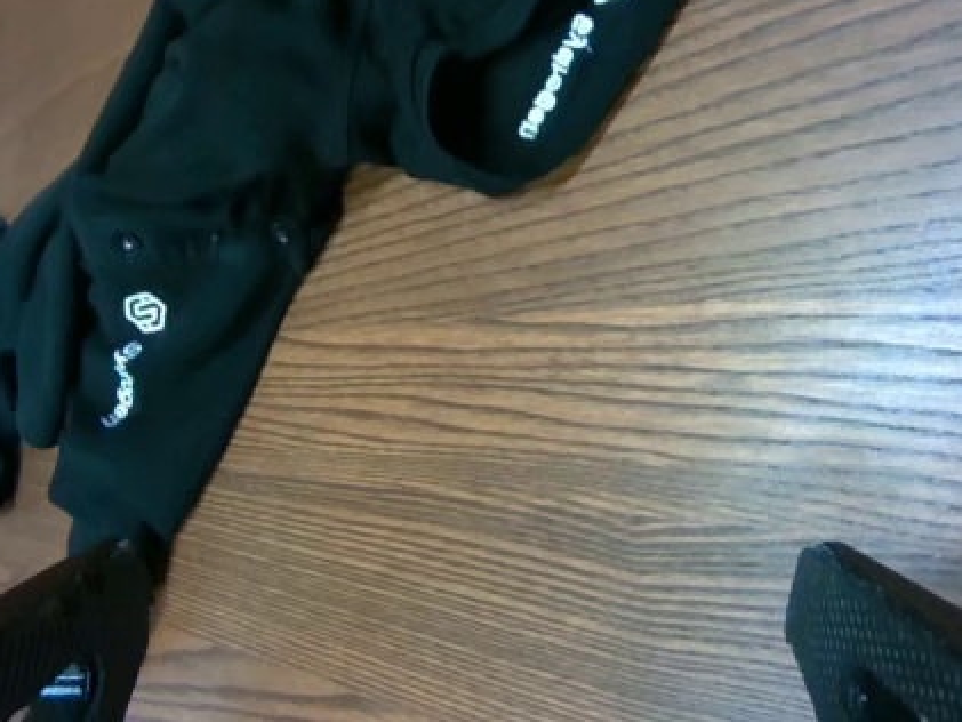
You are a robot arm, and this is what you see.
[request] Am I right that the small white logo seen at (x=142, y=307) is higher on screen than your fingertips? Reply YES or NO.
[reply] YES.
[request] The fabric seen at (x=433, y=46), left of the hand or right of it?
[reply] Left.
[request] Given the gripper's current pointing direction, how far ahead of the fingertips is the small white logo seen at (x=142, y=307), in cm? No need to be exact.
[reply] 27 cm.
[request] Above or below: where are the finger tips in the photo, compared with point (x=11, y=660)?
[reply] Above.
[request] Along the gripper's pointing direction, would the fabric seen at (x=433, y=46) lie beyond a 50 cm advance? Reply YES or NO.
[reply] NO.
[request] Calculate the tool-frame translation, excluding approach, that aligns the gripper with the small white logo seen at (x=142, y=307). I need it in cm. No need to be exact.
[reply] 17 cm left / 9 cm down.
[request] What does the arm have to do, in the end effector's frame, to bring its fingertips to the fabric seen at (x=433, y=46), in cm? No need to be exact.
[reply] 2 cm left / 4 cm up / 24 cm forward.
